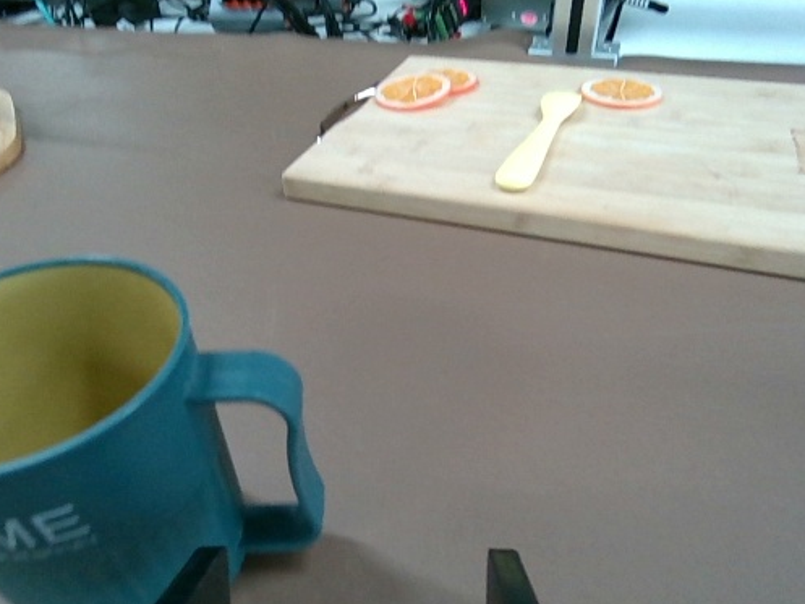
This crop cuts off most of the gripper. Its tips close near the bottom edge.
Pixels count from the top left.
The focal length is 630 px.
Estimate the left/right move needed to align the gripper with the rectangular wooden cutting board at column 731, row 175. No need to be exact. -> 21 centimeters right
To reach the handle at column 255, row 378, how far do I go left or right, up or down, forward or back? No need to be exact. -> 3 centimeters left, 6 centimeters up, 1 centimeter forward
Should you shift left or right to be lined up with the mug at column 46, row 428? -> Left
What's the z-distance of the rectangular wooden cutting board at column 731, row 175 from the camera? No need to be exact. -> 37 centimeters
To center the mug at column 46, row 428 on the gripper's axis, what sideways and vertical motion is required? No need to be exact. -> 11 centimeters left, 4 centimeters up
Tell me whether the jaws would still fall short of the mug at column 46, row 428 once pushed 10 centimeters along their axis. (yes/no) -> No
